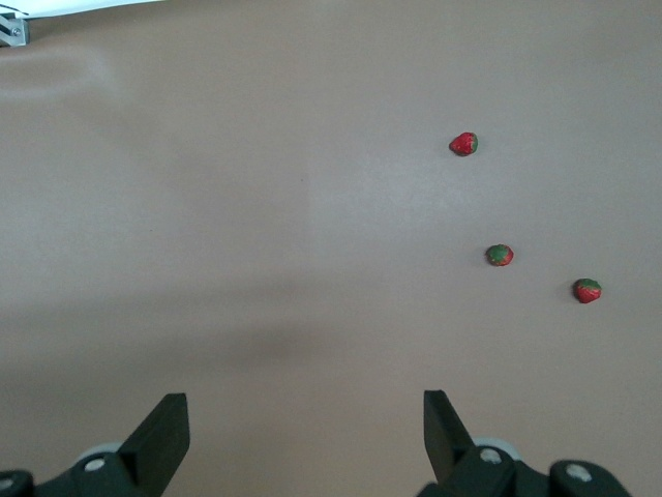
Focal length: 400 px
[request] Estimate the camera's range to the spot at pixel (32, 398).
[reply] It's about 64.1 cm away.
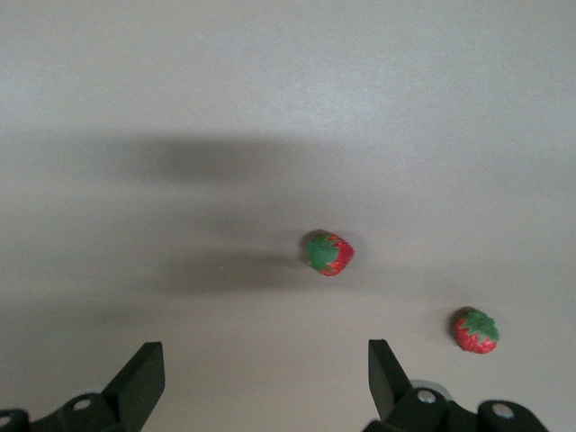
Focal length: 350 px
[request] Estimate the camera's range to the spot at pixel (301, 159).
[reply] It's about 25.6 cm away.
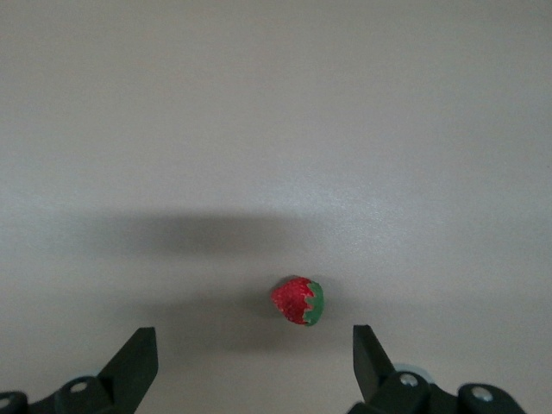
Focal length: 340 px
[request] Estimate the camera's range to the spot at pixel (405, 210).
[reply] It's about 25.0 cm away.
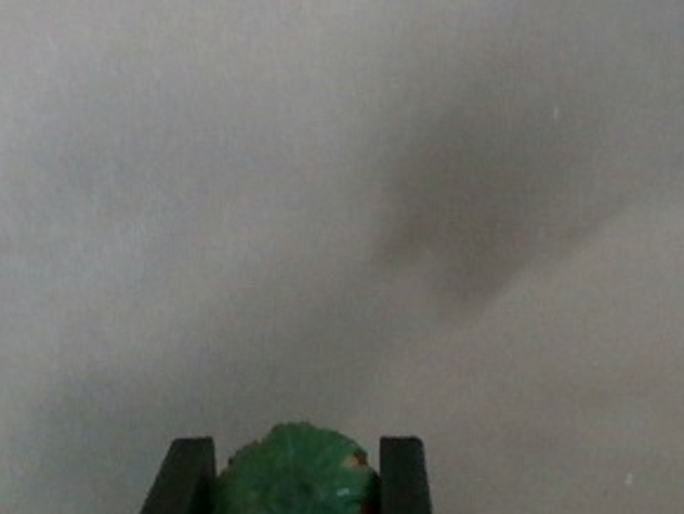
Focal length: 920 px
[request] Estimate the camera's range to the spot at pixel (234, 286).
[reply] It's about 22.7 cm away.
